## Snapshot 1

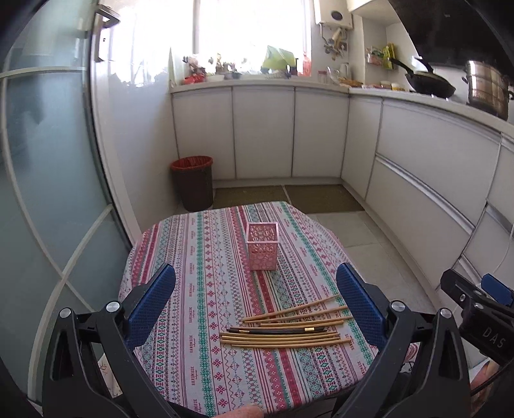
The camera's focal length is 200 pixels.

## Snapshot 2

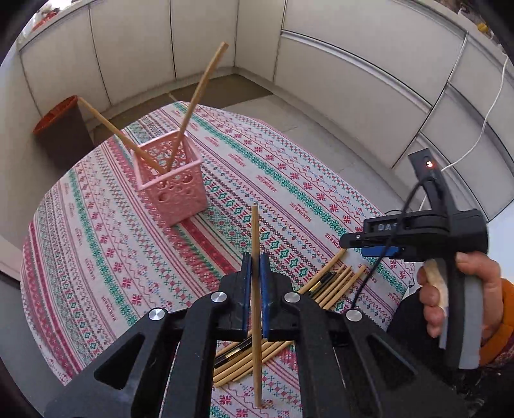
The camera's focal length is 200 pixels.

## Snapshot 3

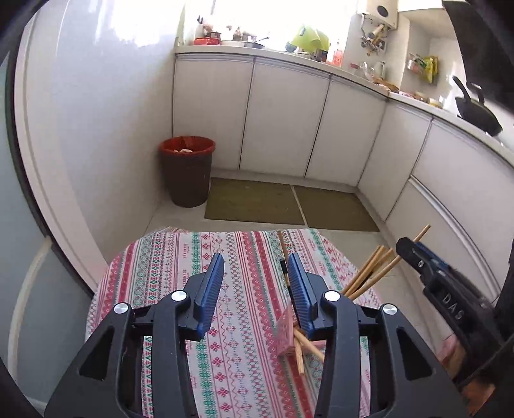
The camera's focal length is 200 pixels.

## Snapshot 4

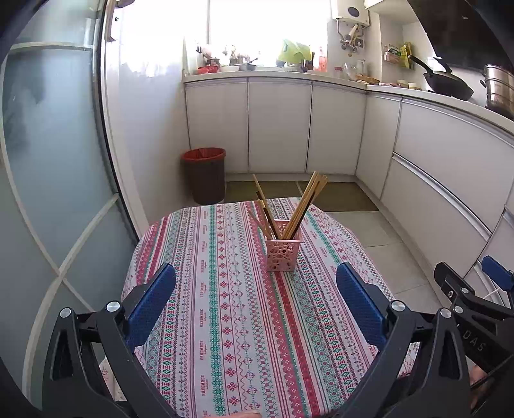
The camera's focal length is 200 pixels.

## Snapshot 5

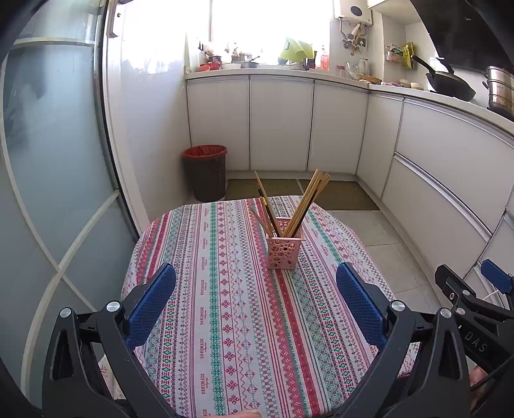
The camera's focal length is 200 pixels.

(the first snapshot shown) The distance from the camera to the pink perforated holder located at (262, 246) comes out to 44.2 cm.
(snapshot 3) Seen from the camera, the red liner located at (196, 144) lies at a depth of 94.5 cm.
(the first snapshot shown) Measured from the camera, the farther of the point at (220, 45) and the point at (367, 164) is the point at (220, 45).
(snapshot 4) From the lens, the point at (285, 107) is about 111.7 cm away.
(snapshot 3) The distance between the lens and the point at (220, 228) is 87.6 cm.
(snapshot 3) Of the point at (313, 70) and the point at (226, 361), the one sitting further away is the point at (313, 70).
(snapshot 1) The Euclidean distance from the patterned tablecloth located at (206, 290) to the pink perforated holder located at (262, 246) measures 17.3 cm.
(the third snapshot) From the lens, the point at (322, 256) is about 47.2 cm away.
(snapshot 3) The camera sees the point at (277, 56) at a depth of 74.2 cm.
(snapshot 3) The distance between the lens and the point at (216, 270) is 10.1 cm.
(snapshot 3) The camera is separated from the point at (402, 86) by 96.0 cm.
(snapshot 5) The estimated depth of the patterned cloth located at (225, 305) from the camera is 36.6 cm.
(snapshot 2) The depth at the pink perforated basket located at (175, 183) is 20.5 cm.
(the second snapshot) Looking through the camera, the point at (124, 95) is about 75.6 cm away.
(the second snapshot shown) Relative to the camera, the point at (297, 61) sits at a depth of 70.4 cm.
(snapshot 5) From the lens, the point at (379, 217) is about 105.5 cm away.
